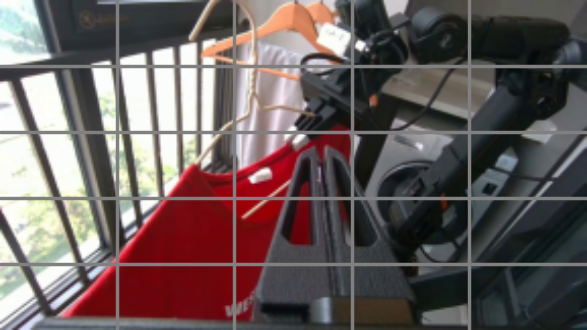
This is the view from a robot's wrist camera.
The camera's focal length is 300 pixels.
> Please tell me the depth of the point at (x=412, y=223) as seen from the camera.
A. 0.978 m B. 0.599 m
B
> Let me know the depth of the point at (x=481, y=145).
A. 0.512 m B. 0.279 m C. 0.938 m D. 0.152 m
A
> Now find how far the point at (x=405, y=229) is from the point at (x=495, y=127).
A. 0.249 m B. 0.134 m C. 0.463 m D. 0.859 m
A
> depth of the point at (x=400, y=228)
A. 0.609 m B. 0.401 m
A
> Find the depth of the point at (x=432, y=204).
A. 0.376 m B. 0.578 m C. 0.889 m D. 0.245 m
B
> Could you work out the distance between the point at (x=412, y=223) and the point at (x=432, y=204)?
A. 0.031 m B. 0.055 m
B
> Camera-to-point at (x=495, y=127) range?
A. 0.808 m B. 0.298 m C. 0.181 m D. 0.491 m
D
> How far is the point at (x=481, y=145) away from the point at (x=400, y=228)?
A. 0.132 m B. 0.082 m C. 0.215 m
C
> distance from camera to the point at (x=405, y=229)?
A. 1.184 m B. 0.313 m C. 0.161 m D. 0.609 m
D
